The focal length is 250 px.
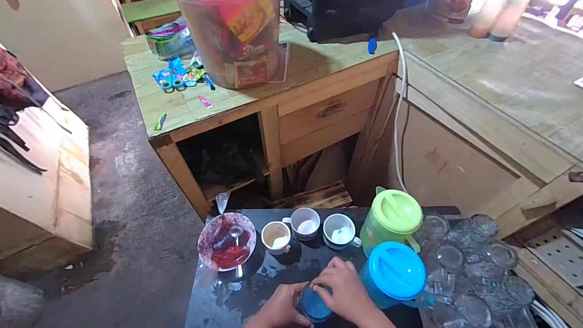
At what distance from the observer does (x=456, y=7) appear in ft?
2.736

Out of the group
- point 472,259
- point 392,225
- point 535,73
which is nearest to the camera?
point 392,225

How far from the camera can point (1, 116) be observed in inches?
45.37

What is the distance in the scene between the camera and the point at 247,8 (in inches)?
21.22

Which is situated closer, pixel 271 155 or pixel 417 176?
pixel 271 155

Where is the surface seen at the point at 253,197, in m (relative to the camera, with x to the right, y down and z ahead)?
(-0.163, 0.142, 1.066)

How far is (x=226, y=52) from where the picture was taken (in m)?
0.599

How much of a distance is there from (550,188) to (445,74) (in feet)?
1.246

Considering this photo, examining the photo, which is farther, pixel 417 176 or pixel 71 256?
pixel 71 256

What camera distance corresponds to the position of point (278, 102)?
28.11 inches

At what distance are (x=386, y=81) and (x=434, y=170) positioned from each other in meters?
0.366

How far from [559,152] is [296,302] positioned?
67.1cm

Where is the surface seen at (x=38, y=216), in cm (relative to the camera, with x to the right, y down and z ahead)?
(-125.8, 26.3, 124.3)

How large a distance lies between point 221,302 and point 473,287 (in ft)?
2.116

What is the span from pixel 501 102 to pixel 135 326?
183.8 cm

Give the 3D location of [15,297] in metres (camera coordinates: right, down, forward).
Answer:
(-1.334, 0.644, 1.210)

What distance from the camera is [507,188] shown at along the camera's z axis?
2.291ft

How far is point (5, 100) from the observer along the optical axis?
3.765ft

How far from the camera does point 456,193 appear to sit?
2.859ft

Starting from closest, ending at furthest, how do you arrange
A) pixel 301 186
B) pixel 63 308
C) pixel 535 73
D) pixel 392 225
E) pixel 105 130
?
pixel 392 225
pixel 535 73
pixel 301 186
pixel 63 308
pixel 105 130

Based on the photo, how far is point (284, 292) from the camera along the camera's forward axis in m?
0.561

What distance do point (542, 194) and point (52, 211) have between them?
203.0cm
